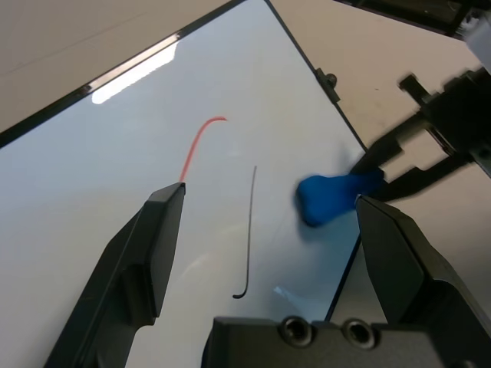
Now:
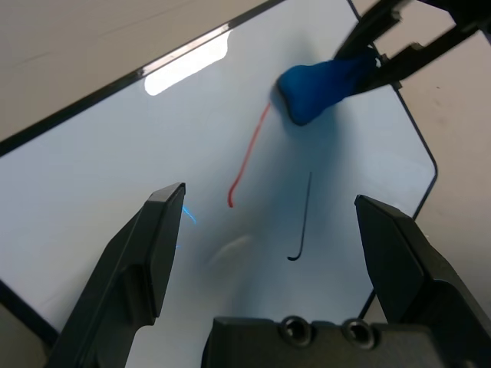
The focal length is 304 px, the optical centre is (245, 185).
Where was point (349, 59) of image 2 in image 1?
moved
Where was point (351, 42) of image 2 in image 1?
moved
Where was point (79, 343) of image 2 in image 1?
on the gripper
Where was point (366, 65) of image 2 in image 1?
moved
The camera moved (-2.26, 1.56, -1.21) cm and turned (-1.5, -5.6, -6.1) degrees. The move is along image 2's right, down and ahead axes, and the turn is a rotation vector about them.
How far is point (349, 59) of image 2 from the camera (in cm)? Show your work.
Match in image 1: it moved, so can't triangulate
Estimated depth ≈ 21.8 cm
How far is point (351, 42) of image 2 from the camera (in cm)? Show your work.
Match in image 1: it moved, so can't triangulate
Estimated depth ≈ 20.9 cm
